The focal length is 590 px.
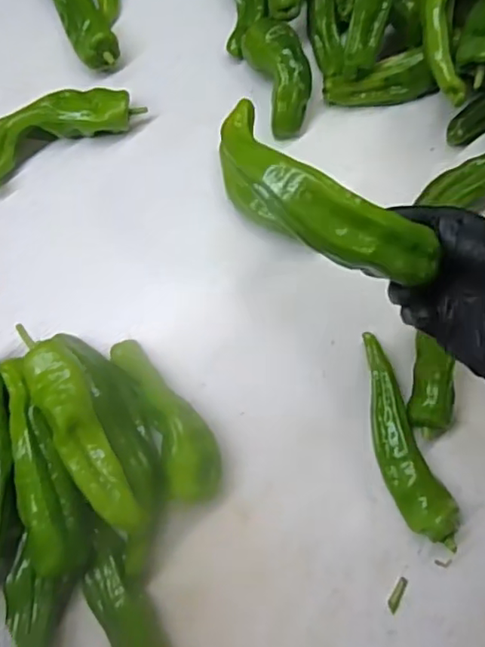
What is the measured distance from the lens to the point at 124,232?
0.523 m

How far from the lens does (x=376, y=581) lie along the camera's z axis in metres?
0.451

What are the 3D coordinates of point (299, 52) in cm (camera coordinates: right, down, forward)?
(4.8, -23.5, 50.5)

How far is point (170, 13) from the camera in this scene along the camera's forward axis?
56.5 cm

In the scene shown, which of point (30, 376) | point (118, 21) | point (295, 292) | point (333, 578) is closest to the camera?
point (30, 376)

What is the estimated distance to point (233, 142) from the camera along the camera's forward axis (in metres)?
0.337

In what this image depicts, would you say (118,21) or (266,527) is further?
(118,21)

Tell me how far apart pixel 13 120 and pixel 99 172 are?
0.279ft

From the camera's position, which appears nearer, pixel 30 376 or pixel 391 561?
pixel 30 376

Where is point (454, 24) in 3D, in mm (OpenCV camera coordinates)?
(177, -251, 498)

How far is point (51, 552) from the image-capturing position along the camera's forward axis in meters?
0.399

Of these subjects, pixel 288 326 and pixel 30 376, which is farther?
pixel 288 326

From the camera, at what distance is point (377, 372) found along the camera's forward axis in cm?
46.6

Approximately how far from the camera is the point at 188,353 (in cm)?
48.8

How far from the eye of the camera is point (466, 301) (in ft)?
1.179

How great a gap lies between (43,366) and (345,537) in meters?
0.261

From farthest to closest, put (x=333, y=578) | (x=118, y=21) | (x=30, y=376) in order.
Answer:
(x=118, y=21), (x=333, y=578), (x=30, y=376)

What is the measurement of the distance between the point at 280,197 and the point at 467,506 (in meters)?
0.296

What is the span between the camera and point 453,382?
1.533 ft

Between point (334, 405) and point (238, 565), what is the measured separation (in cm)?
14.5

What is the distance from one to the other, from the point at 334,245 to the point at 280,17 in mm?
293

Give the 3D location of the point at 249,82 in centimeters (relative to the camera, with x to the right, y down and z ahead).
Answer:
(0.6, -22.4, 53.9)

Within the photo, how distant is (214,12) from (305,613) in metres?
0.534
